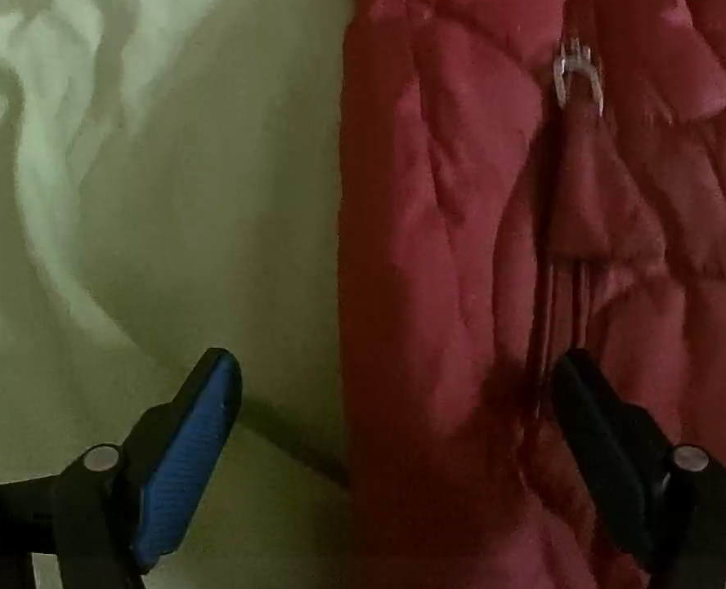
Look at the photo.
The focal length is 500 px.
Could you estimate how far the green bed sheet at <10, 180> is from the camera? 15 cm
